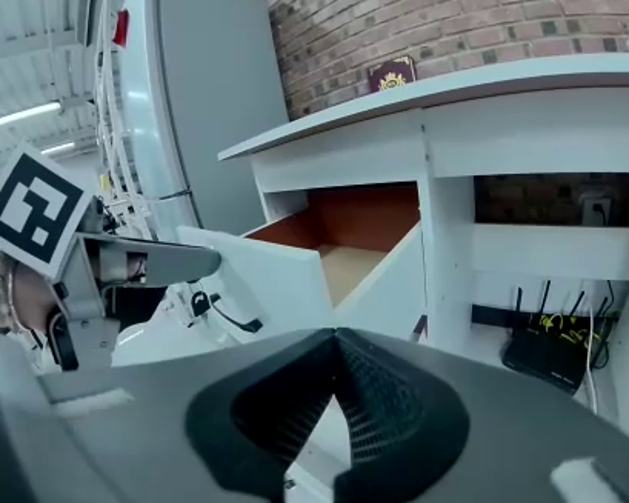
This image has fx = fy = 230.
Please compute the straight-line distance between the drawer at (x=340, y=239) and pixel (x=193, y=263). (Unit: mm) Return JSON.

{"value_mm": 356}

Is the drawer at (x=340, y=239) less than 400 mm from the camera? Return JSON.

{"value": false}

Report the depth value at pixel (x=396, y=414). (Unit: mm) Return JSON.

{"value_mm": 69}

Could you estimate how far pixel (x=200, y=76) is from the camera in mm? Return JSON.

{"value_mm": 588}

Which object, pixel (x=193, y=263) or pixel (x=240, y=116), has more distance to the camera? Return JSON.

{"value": "pixel (x=240, y=116)"}

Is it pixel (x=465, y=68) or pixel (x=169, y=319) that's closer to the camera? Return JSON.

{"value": "pixel (x=465, y=68)"}

